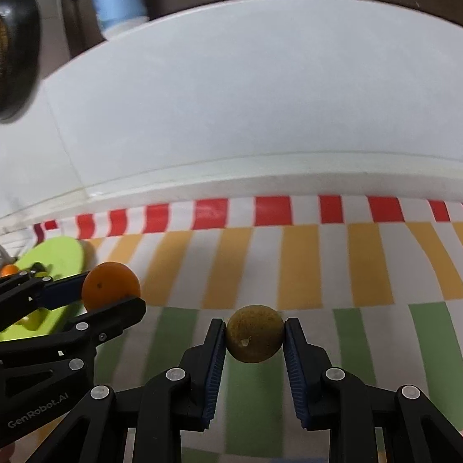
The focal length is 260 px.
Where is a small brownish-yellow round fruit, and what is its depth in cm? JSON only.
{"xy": [255, 334], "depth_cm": 10.7}
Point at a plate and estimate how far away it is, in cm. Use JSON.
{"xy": [55, 254], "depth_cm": 29.0}
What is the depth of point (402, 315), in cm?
18.2
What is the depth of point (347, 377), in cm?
7.4
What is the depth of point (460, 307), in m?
0.17
